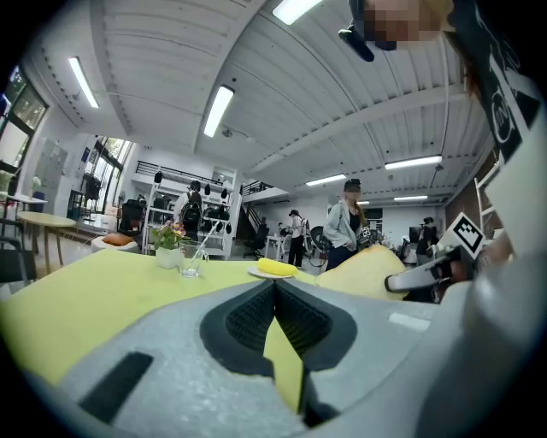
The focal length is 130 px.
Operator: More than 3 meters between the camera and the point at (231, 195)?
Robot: Yes.
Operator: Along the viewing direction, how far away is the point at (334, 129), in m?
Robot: 1.90 meters.
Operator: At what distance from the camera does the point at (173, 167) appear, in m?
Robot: 6.03 meters.
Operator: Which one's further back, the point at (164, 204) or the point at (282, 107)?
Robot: The point at (164, 204).
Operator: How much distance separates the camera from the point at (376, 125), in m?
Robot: 1.63 meters.
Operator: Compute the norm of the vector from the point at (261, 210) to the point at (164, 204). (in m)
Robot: 3.90 meters.
